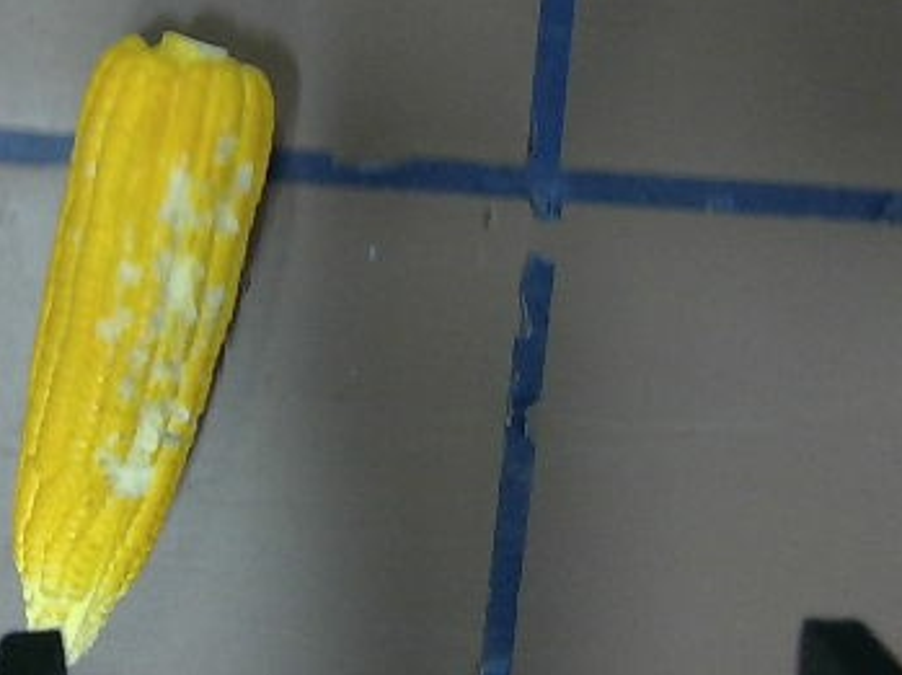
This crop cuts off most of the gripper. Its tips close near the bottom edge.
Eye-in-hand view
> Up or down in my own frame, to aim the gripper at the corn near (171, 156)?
Up
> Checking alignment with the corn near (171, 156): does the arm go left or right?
Left
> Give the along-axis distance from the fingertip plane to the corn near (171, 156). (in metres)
0.146 m
